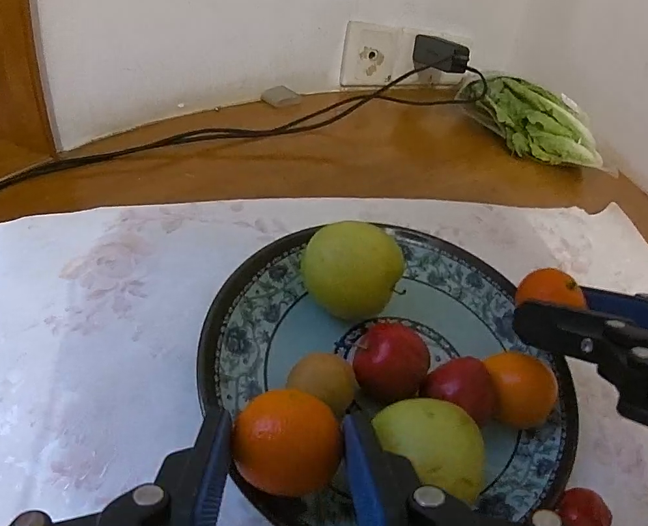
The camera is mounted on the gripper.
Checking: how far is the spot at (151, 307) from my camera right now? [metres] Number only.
0.180
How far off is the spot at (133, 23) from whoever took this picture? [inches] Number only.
10.8
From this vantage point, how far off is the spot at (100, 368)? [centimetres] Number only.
15.0
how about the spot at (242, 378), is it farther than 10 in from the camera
No.
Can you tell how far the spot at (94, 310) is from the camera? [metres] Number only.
0.172
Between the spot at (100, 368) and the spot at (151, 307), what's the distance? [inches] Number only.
1.6
